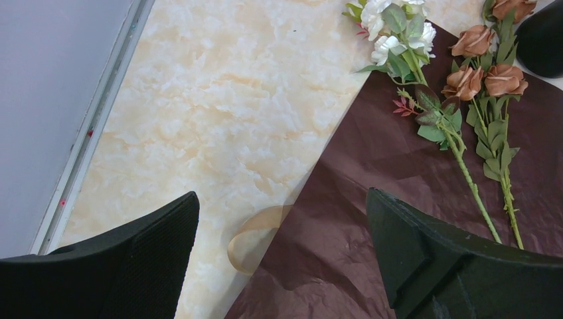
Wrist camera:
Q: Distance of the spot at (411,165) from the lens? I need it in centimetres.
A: Approximately 36.4cm.
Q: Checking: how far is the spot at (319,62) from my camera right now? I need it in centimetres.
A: Approximately 38.7cm.
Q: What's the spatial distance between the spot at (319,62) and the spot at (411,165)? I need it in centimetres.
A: Approximately 18.1cm.
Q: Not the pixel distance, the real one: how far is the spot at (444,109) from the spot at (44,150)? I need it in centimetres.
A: Approximately 49.2cm.
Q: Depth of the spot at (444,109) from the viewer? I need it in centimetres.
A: Approximately 35.6cm.
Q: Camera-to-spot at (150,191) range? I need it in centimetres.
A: Approximately 34.1cm.
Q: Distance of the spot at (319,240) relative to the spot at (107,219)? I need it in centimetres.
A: Approximately 24.8cm.
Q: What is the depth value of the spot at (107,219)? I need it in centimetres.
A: Approximately 33.2cm.
